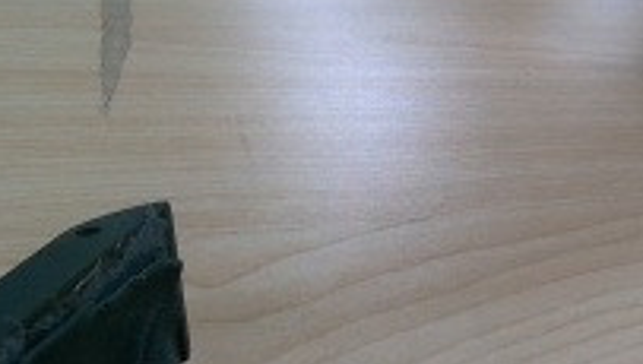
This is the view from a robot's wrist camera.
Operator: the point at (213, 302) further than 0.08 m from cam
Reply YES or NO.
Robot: YES
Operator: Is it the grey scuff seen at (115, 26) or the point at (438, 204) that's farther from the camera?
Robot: The grey scuff seen at (115, 26)
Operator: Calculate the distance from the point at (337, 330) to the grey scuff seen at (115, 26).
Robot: 0.138 m
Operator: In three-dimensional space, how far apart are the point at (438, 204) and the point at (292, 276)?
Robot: 0.047 m
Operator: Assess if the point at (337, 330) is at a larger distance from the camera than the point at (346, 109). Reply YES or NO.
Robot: NO
